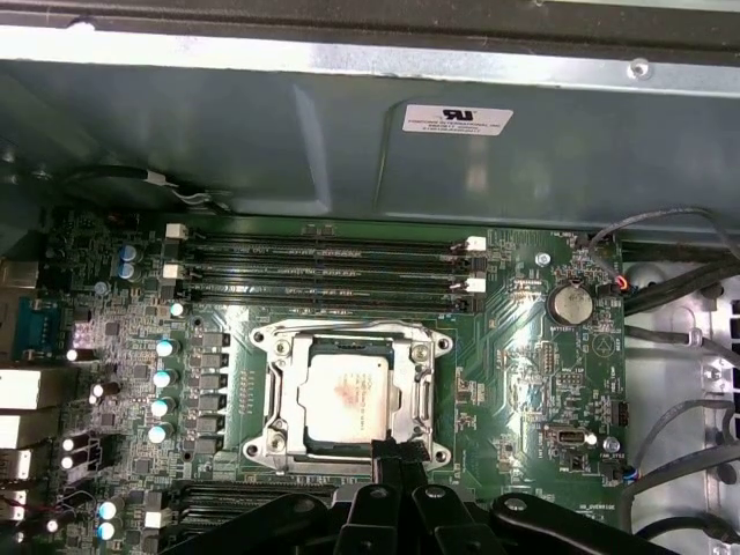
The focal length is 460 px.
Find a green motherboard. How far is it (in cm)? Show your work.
Pixel: (527, 416)
Endpoints: (80, 382), (623, 382)
Apparent span = 623 - 80 = 543 px
True span ~ 27.8 cm
Depth = focal length * true span / apparent span = 460 * 27.8 / 543 = 23.6 cm
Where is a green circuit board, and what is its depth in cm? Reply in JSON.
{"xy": [523, 378], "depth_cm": 23.5}
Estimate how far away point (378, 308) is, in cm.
23.4
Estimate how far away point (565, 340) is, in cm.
23.8
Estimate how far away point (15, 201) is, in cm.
18.0
